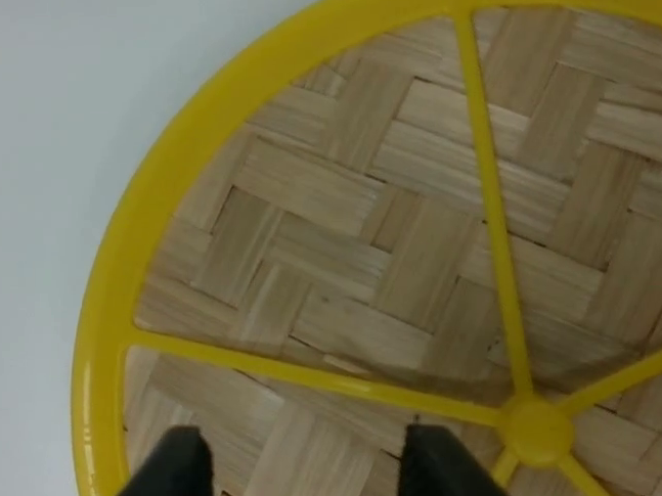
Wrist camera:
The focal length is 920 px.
[INFO] d(the lid seen at (x=494, y=221), the surface at (x=293, y=9)): 79 millimetres
[INFO] the lid seen at (x=494, y=221) z-depth: 213 millimetres
[INFO] distance from the surface at (x=373, y=83) to the surface at (x=432, y=97): 15 millimetres
[INFO] viewer distance to the surface at (x=20, y=350): 243 millimetres
[INFO] extra depth of the surface at (x=191, y=408) over the surface at (x=451, y=450): 117 millimetres
[INFO] range to the surface at (x=432, y=97): 222 millimetres
[INFO] depth at the surface at (x=373, y=83): 225 millimetres
[INFO] the surface at (x=293, y=9) camera range: 242 millimetres
